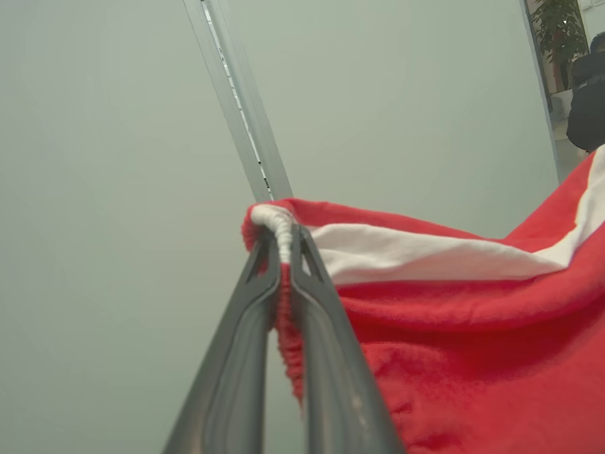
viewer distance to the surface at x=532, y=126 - 31.0 inches
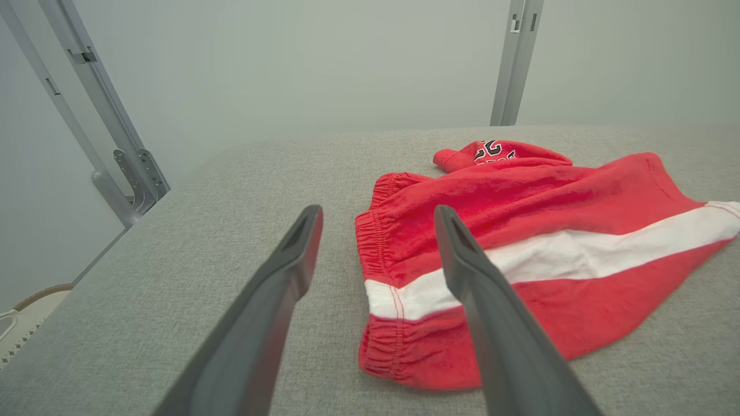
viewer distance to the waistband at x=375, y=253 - 7.2 inches
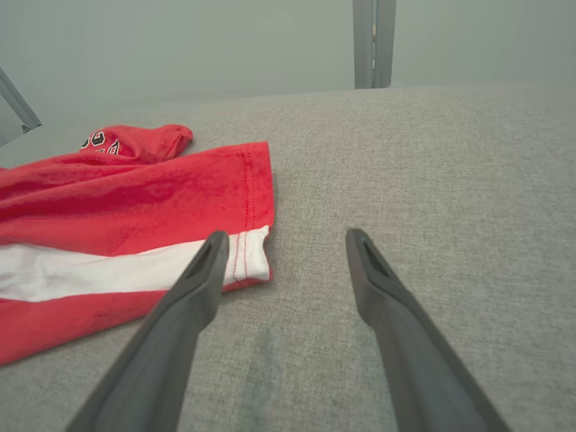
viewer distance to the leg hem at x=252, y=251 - 5.8 inches
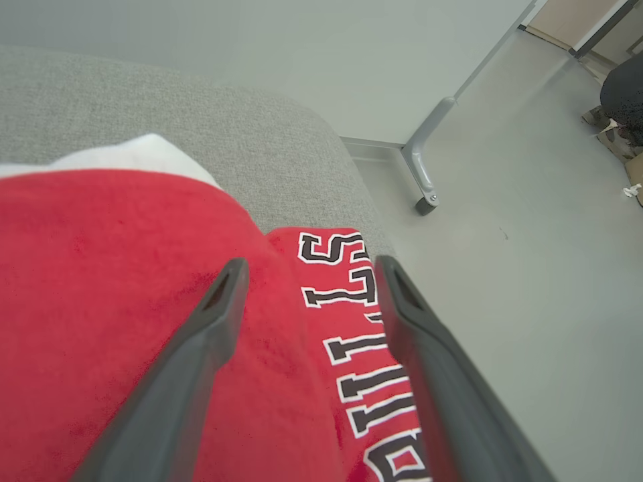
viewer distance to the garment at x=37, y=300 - 3.3 inches
